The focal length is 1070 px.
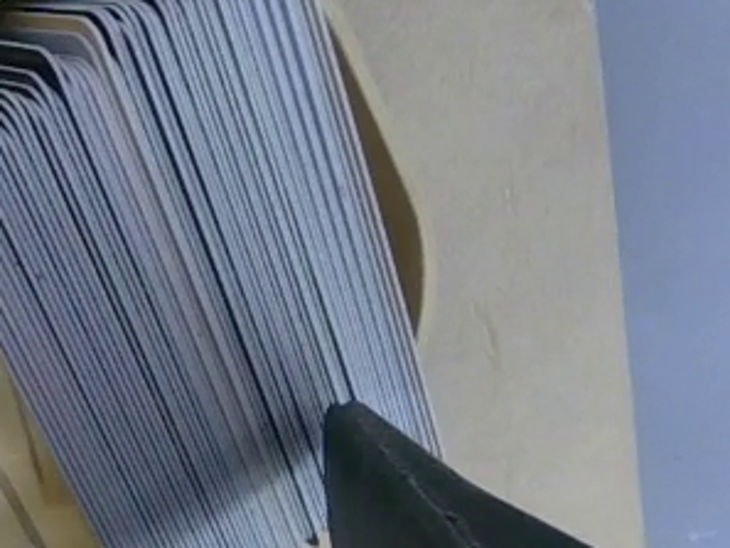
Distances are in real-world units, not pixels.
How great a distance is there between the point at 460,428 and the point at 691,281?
86mm

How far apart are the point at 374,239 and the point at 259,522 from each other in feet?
0.14

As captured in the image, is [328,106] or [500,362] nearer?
[328,106]

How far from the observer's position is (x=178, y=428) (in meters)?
0.14

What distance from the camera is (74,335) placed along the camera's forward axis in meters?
0.12

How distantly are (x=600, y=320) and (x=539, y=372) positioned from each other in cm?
2.3

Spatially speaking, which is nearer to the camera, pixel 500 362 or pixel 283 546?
pixel 283 546

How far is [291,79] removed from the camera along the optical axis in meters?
0.14

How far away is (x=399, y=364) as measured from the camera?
161 mm

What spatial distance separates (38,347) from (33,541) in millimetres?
78

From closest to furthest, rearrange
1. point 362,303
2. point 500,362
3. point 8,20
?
point 8,20 < point 362,303 < point 500,362

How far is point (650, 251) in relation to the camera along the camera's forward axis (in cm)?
31.5

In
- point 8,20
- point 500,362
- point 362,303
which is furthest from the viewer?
point 500,362

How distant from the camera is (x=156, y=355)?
133 millimetres

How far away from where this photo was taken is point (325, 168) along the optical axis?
14.2 cm

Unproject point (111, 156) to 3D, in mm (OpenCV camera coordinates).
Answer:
(-29, -14, 122)

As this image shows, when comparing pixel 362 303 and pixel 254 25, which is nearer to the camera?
pixel 254 25

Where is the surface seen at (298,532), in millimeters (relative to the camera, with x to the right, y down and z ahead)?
(-10, 38, 158)

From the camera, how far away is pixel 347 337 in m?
0.15

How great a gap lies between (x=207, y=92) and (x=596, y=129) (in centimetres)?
15.8

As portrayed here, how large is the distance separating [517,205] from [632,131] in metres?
0.06

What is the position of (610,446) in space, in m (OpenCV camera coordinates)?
(0.065, 0.047, 0.309)

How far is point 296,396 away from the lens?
150mm
